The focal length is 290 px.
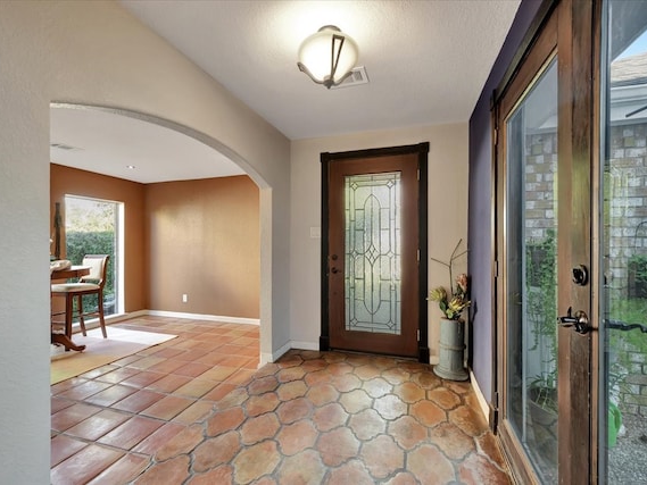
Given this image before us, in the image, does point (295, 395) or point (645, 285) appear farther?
point (295, 395)

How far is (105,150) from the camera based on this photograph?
3580 millimetres

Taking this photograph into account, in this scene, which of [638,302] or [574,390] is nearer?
[638,302]

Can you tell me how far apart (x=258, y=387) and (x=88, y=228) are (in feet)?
13.8

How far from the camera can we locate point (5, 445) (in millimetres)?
1052

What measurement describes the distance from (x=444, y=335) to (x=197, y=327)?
11.9 feet

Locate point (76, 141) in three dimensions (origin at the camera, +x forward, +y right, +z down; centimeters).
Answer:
(326, -277, -113)

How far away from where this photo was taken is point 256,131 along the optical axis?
2764 mm

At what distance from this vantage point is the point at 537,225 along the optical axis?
1409 mm

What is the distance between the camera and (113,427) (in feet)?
6.59

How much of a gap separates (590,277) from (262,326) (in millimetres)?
2731

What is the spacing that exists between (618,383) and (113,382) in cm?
346

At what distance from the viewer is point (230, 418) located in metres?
2.07

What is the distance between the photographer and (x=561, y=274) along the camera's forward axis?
3.67ft

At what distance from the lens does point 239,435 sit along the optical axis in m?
1.87

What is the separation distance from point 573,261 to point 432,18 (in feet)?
4.72

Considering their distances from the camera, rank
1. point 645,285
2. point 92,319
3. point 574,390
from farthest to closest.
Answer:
point 92,319
point 574,390
point 645,285

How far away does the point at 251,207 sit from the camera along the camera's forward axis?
190 inches

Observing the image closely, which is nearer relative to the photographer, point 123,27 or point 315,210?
point 123,27

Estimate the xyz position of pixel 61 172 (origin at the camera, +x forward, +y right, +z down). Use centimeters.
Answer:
(413, -372, -100)

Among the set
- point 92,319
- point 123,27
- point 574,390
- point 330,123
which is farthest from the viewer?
point 92,319

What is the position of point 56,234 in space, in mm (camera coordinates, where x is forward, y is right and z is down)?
(4103, -3772, -111)

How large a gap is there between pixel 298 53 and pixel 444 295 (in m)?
2.39
